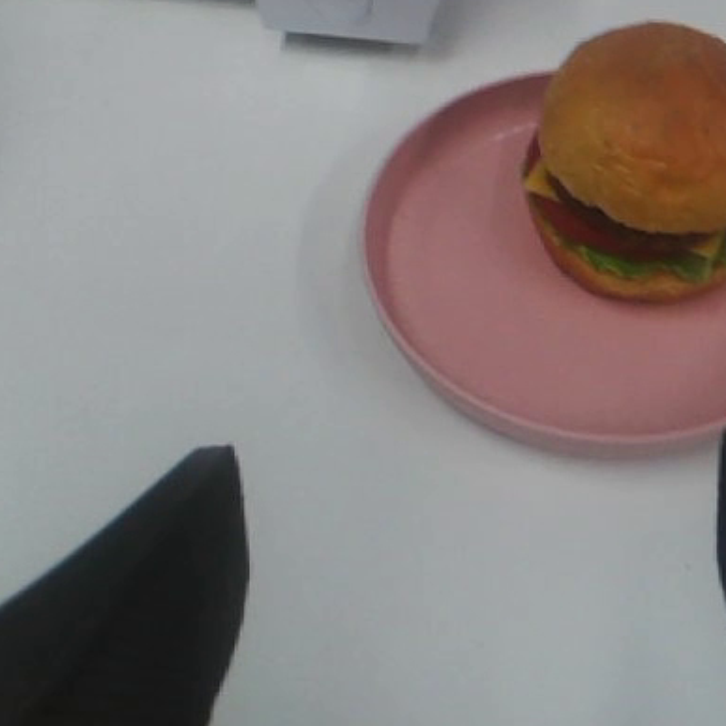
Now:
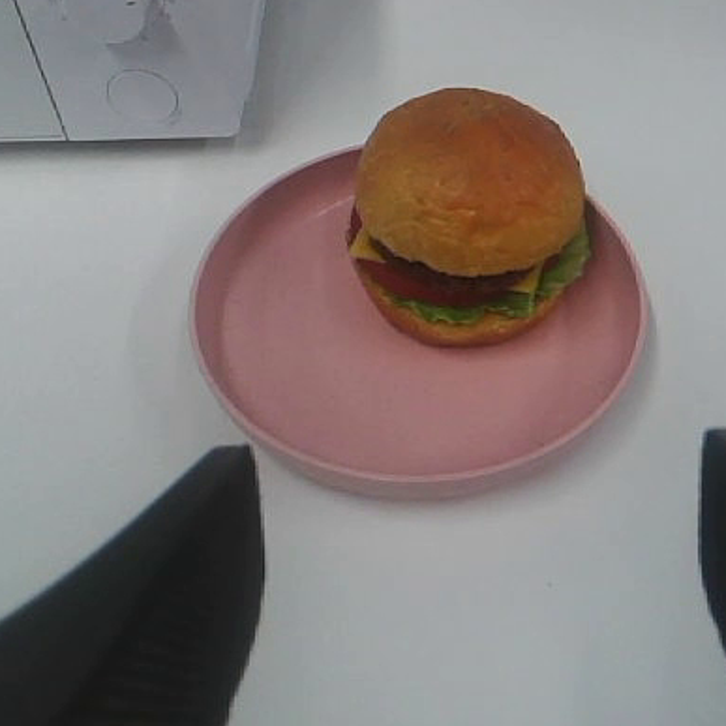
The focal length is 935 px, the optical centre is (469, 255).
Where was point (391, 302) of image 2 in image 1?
[560, 244]
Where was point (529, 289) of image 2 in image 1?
[710, 254]
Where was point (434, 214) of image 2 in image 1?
[621, 162]
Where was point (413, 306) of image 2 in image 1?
[583, 251]
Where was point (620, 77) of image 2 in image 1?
out of view
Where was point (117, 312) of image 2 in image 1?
[288, 210]
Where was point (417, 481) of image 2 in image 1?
[563, 436]
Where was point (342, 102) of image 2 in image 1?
[534, 18]
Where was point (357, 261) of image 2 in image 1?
[530, 195]
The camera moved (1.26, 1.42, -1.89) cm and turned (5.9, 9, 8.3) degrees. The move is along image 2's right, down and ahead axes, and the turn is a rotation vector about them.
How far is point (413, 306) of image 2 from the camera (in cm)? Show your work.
In image 1: (583, 251)
Lens distortion: small
Without the rotation = (583, 251) rotated by (-5.9, -9, -8.3) degrees = (441, 341)
Parallax in y = 341 - 306 = 35 px
Pixels from centre = 341 - 255 = 86 px
Depth = (focal length × move down - pixels from centre × move ahead) / parallax = (935 × 1.42 - 86 × (-1.89)) / 35 = (1327.7 - (-162.54)) / 35 = 1490.24 / 35 = 42.6 cm
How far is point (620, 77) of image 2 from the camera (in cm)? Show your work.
In image 1: out of view, so can't triangulate
Depth by eye ≈ 59.8 cm
